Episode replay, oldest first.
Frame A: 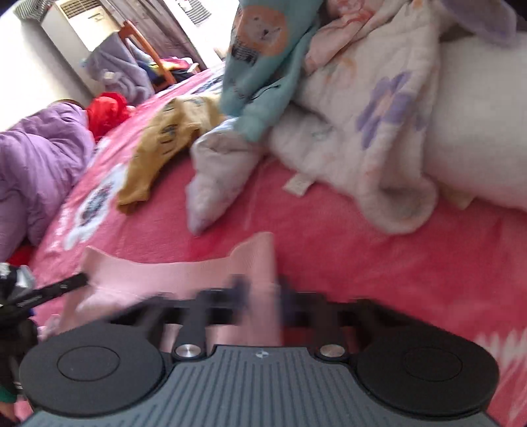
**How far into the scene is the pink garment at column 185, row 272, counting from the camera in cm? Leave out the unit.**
17.9

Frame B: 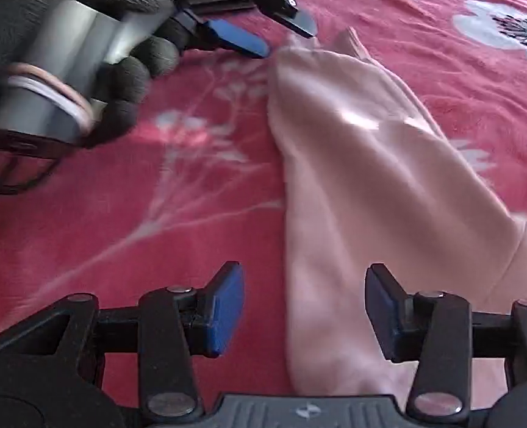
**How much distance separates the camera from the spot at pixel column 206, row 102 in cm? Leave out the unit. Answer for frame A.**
30.9

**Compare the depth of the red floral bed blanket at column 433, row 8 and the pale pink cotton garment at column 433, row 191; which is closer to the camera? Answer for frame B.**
pale pink cotton garment

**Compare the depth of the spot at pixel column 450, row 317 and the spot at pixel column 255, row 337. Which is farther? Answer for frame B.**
spot at pixel column 255, row 337

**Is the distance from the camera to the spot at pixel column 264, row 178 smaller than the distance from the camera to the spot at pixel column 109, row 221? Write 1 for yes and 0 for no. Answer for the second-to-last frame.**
1

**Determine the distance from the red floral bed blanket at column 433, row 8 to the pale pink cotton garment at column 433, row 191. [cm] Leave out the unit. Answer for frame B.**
31.4

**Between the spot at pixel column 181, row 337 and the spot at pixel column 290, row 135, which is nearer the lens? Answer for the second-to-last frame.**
spot at pixel column 181, row 337

